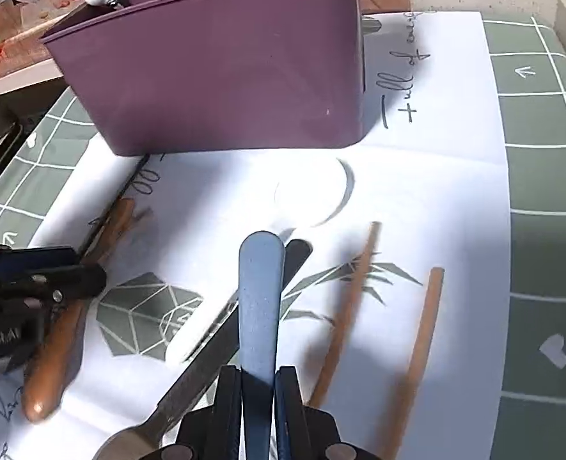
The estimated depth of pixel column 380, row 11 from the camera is 0.32 meters.
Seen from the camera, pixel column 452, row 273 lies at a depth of 0.17 meters.
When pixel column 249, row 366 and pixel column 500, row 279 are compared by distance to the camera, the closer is pixel column 249, row 366.
